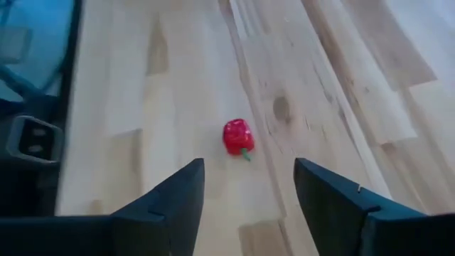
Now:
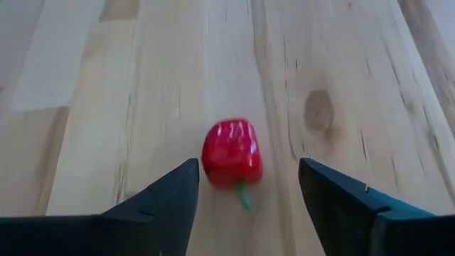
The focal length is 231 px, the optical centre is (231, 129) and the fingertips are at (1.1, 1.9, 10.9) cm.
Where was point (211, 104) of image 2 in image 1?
[221, 112]
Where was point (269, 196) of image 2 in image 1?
[260, 155]
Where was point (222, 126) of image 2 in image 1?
[230, 124]
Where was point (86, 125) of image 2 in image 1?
[153, 136]
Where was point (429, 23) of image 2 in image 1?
[337, 52]
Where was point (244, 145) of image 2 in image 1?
[242, 131]
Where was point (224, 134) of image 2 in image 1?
[231, 128]
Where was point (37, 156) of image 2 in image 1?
[129, 158]
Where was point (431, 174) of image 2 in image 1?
[343, 134]
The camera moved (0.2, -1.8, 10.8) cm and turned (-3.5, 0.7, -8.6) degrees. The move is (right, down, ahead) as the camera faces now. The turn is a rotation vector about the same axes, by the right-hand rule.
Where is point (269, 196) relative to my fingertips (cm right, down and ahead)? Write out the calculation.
Same point in image 1: (260, 155)
Lens distortion: small
Without the rotation = (260, 155) rotated by (3.5, -0.7, 8.6) degrees = (254, 145)
Shift in y = 145 − 196 = -51 px
Pixels from centre = 145 − 129 = 16 px
Depth = (focal length × move down − pixels from centre × move ahead) / shift = (231 × (-1.8) − 16 × 10.8) / (-51) = (-415.8 − 172.8) / (-51) = -588.6 / (-51) = 11.5 cm
Right of the camera = (x − centre x) × depth / focal length = (269 − 231) × 11.5 / 231 = 1.9 cm
Down from the camera = (y − centre y) × depth / focal length = (196 − 129) × 11.5 / 231 = 3.3 cm
From the fingertips = (right, down, depth) − fingertips = (1.9, 3.3, 11.5) − (1.1, 1.9, 10.9) = (0.8, 1.4, 0.6) cm
Between the fingers? maybe
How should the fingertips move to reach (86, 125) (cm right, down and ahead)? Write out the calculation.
Same point in image 1: (153, 136)
Lens distortion: small
Without the rotation = (153, 136) rotated by (3.5, -0.7, 8.6) degrees = (151, 110)
Shift in x = 151 − 86 = 65 px
Pixels from centre = 151 − 231 = -80 px
Depth = (focal length × move right − pixels from centre × move ahead) / shift = (231 × 0.2 − (-80) × 10.8) / 65 = (46.2 − (-864)) / 65 = 910.2 / 65 = 14.0 cm
Right of the camera = (x − centre x) × depth / focal length = (86 − 231) × 14.0 / 231 = -8.8 cm
Down from the camera = (y − centre y) × depth / focal length = (125 − 129) × 14.0 / 231 = -0.2 cm
From the fingertips = (right, down, depth) − fingertips = (-8.8, -0.2, 14.0) − (1.1, 1.9, 10.9) = (-9.9, -2.1, 3.1) cm
Between the fingers? no
